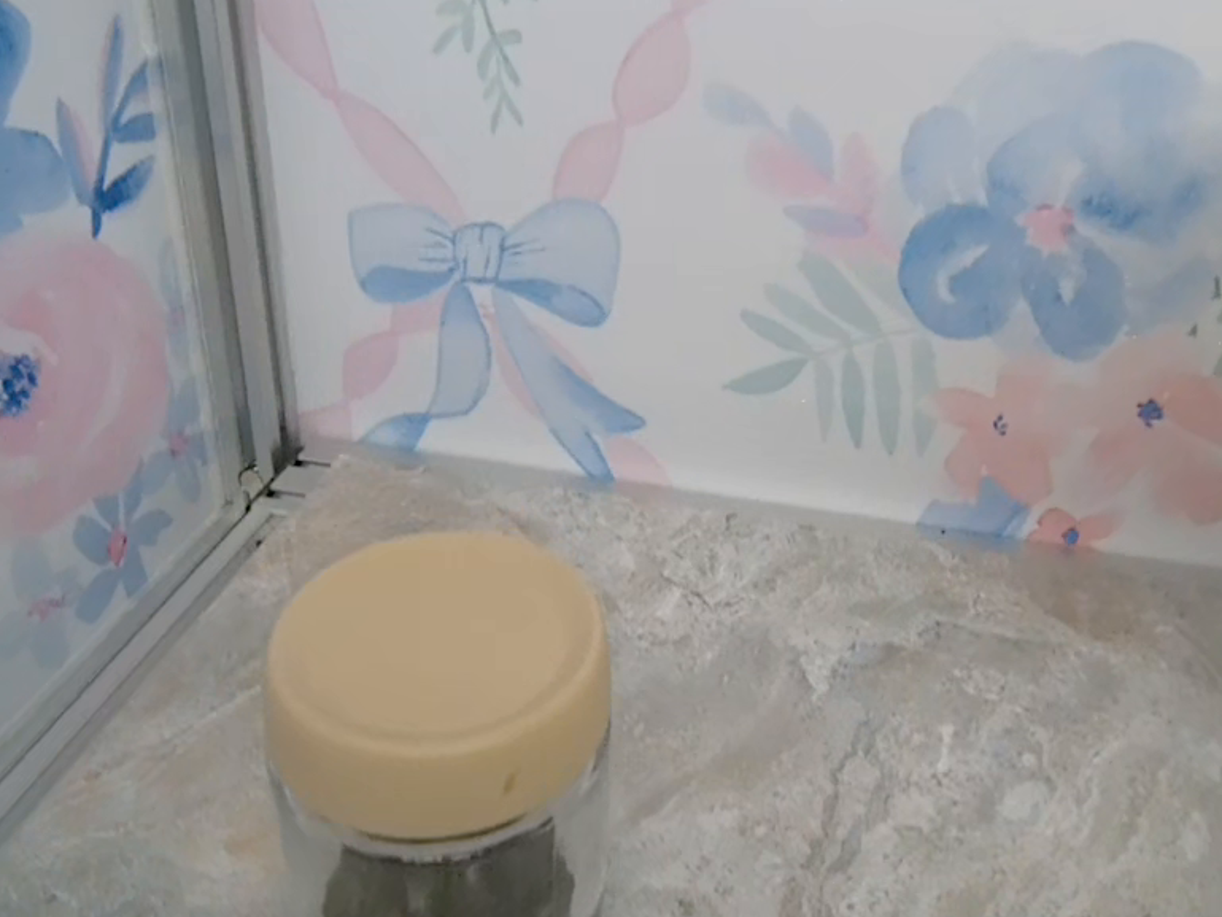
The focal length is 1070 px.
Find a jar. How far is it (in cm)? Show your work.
Pixel: (436, 693)
Edge pixels: (277, 810), (606, 810)
Apparent size = 606 − 277 = 329 px
Real size ≈ 7.6 cm
Distance = focal length × real size / apparent size = 1070 × 7.6 / 329 = 24.7 cm
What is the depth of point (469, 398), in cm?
57.1
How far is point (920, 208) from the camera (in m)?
0.487
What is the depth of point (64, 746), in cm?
39.0
